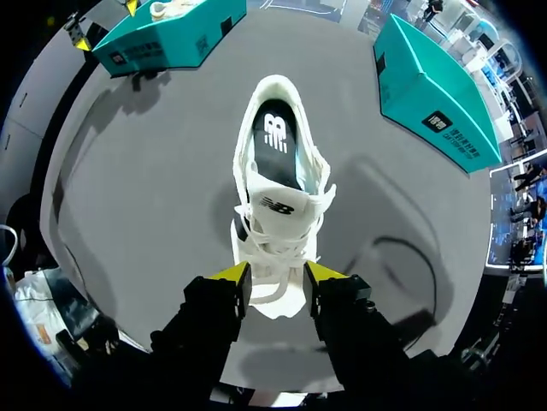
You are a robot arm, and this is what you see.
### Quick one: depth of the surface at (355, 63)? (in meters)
Around 0.316 meters.

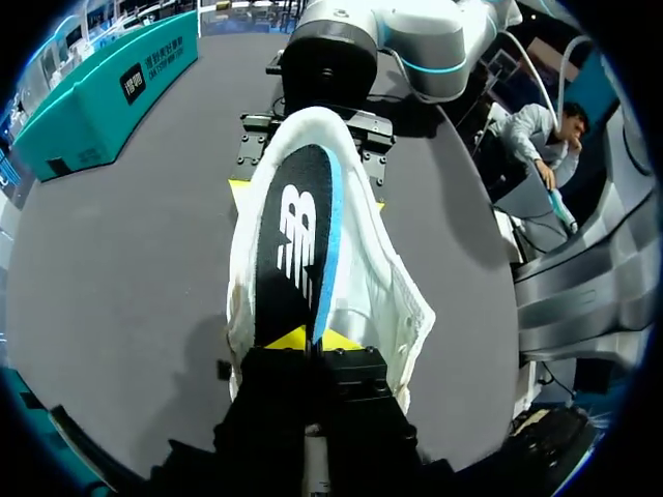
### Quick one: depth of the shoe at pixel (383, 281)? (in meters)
Around 0.111 meters.

